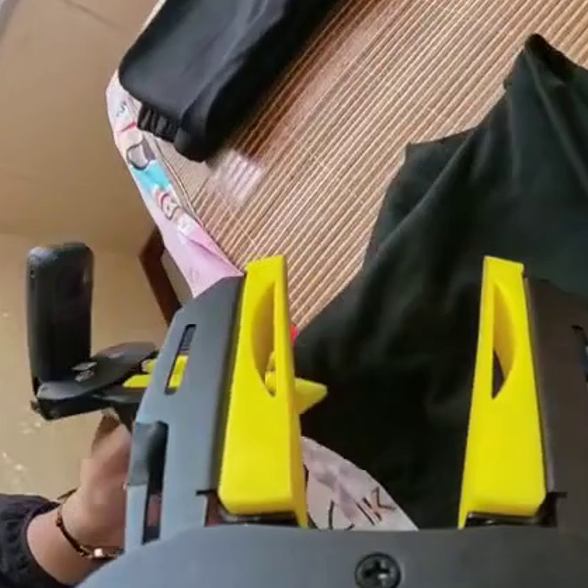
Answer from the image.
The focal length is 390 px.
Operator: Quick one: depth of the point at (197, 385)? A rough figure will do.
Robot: ~8 cm
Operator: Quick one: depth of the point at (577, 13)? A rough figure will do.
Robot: ~16 cm
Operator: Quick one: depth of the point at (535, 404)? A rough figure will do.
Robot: ~7 cm
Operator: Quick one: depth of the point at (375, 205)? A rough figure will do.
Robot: ~25 cm
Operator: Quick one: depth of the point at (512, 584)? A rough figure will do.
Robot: ~4 cm
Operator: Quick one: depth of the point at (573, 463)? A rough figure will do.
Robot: ~6 cm
